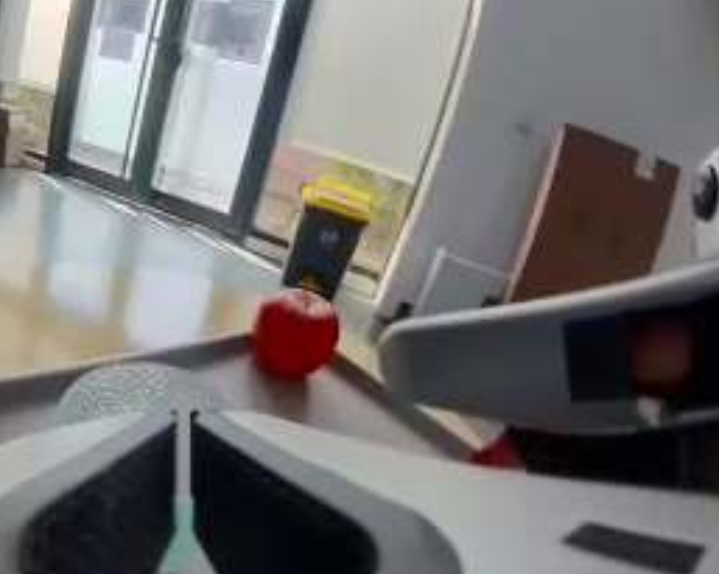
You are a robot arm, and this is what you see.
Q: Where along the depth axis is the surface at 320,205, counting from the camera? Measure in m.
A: 2.2
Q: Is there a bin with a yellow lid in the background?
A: Yes, there is.
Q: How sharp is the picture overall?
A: The picture is rather soft and slightly blurry.
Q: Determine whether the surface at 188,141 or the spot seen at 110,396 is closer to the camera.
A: spot seen at 110,396
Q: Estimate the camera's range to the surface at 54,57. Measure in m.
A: 2.2
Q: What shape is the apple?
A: Roughly round
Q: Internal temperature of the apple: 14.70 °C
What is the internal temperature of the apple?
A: 14.70 °C
